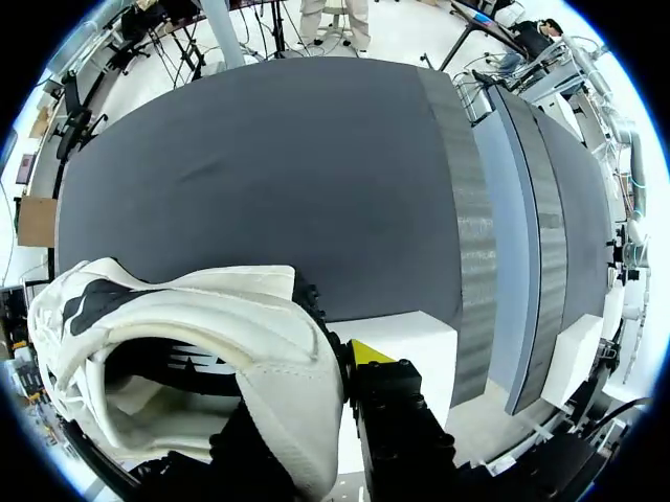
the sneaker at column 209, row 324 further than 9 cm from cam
No.
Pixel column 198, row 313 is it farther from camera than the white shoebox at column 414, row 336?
No.
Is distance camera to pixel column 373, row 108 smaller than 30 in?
Yes.
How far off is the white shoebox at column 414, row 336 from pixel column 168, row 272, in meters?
It comes to 0.513 m.
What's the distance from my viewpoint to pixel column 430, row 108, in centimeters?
About 44.3 cm.
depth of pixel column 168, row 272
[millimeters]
Estimated at 401 mm.
